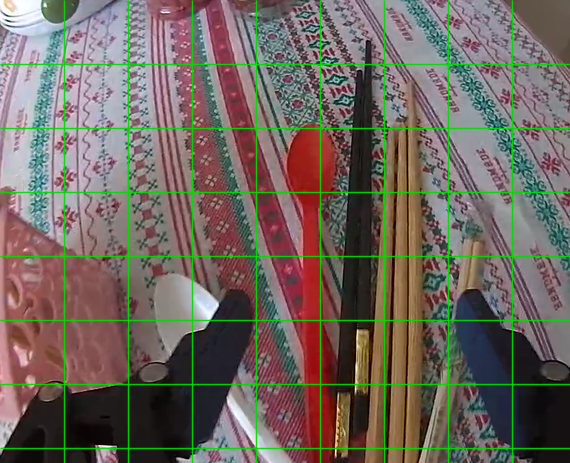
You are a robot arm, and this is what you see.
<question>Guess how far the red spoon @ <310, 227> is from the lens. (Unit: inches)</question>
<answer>7.8</answer>
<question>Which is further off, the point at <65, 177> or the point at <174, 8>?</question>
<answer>point at <174, 8></answer>
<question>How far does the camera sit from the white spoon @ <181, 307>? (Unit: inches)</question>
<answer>7.1</answer>
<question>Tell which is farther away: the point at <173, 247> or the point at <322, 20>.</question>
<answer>point at <322, 20></answer>
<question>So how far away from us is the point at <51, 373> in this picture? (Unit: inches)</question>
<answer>4.5</answer>
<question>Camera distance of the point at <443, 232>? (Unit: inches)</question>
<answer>7.9</answer>
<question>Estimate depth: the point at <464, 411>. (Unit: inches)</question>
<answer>6.5</answer>
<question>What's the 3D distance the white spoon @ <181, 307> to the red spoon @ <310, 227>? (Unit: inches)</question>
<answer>3.1</answer>
